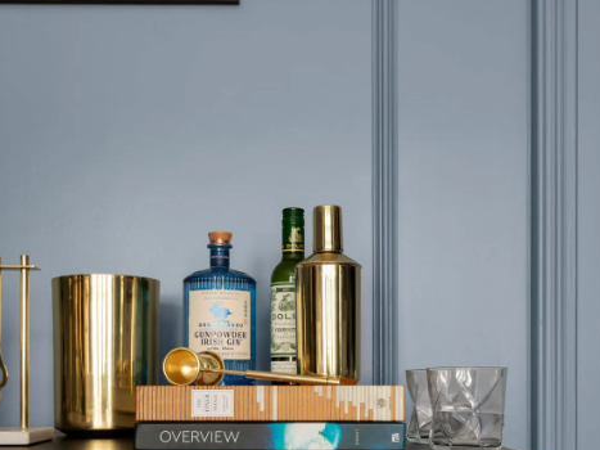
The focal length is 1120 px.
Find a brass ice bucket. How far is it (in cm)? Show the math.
Pixel: (103, 350)
Opposite edges: (91, 435), (113, 275)
Size in the image = √((113 − 91)² + (435 − 275)²) = 162 px
Physical size ≈ 17.2 cm
Depth = focal length × physical size / size in the image = 1120 × 17.2 / 162 = 118.9 cm
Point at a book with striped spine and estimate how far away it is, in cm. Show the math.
Pixel: (273, 403)
Opposite edges: (139, 403), (404, 403)
Size in the image = 404 − 139 = 265 px
Physical size ≈ 25.6 cm
Depth = focal length × physical size / size in the image = 1120 × 25.6 / 265 = 108.2 cm
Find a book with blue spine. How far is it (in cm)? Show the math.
Pixel: (269, 436)
Opposite edges: (135, 436), (405, 436)
Size in the image = 405 − 135 = 270 px
Physical size ≈ 25.9 cm
Depth = focal length × physical size / size in the image = 1120 × 25.9 / 270 = 107.4 cm
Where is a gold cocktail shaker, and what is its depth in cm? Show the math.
Pixel: (329, 304)
Opposite edges: (326, 205), (330, 374)
Size in the image = √((330 − 326)² + (374 − 205)²) = 169 px
Physical size ≈ 17.9 cm
Depth = focal length × physical size / size in the image = 1120 × 17.9 / 169 = 118.6 cm
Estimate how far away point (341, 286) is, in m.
1.187
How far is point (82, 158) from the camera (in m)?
1.397
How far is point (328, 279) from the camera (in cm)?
118.6
